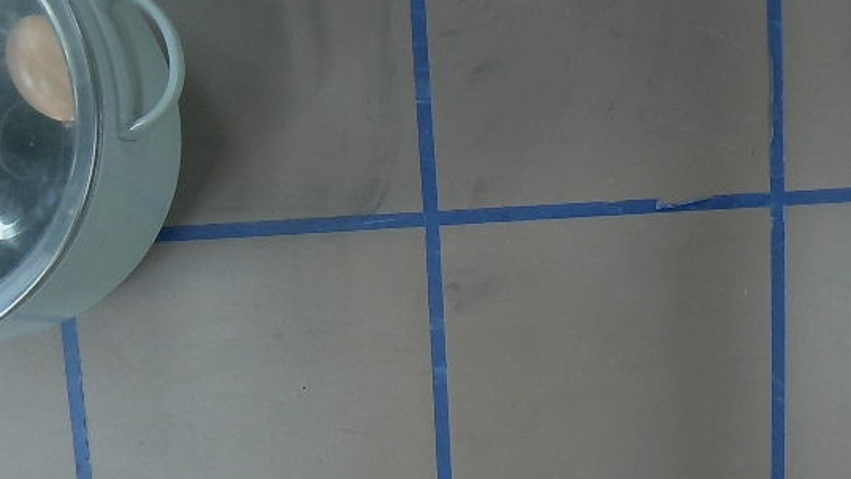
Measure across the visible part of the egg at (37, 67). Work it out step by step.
True size ≈ 5.5 cm
Edge pixels: (22, 17), (52, 117)
Size in pixels = √((52 − 22)² + (117 − 17)²) = 104 px
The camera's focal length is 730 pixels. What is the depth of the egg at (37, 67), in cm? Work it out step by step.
Distance from the camera = focal length × true size ÷ size in pixels = 730 × 5.5 ÷ 104 = 38.6 cm
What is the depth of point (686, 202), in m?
0.50
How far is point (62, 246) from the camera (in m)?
0.34
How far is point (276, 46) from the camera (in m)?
0.47
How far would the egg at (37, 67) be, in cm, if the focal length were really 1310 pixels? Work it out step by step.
Distance from the camera = focal length × true size ÷ size in pixels = 1310 × 5.5 ÷ 104 = 69.3 cm
